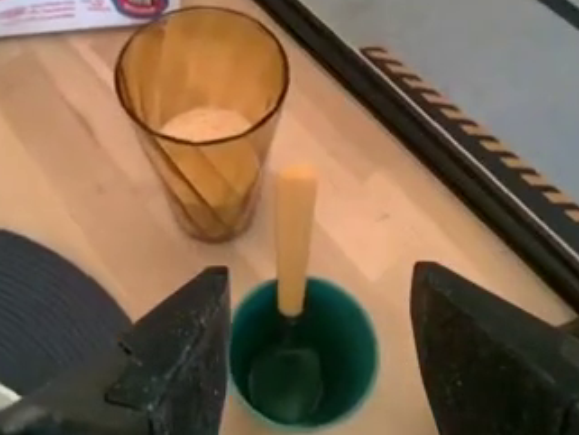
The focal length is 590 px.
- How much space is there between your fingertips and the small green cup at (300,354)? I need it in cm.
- 27.3 centimetres.
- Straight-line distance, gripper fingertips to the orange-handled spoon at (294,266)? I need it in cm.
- 18.7 centimetres.
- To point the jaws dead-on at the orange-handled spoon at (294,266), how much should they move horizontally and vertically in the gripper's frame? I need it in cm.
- Right by 0.7 centimetres; down by 8.1 centimetres.
